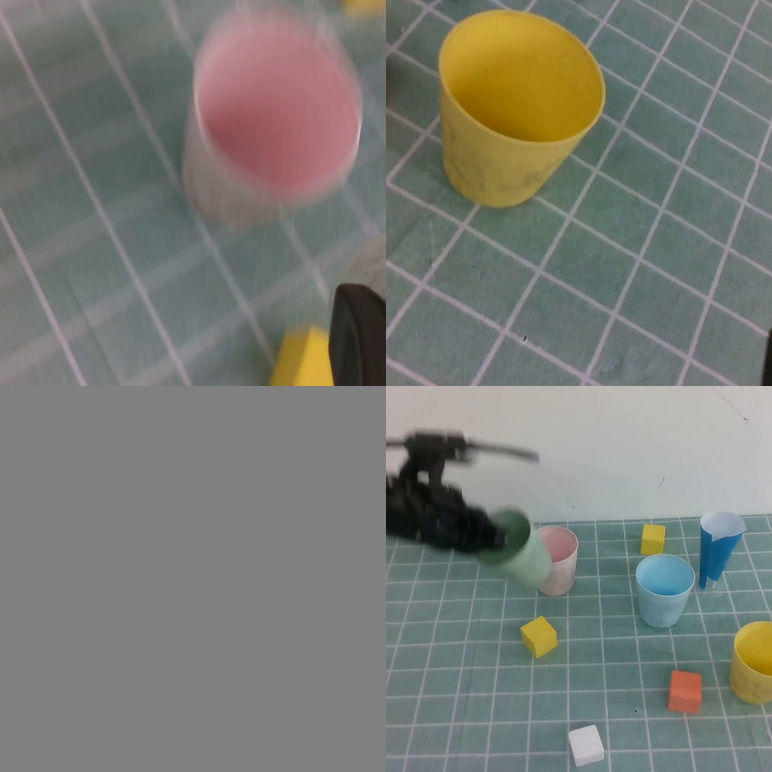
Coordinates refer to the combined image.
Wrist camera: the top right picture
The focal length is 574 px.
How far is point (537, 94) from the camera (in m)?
0.326
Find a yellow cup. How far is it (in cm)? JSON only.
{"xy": [518, 115], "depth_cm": 34.2}
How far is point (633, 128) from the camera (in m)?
0.399
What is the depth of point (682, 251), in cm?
36.5
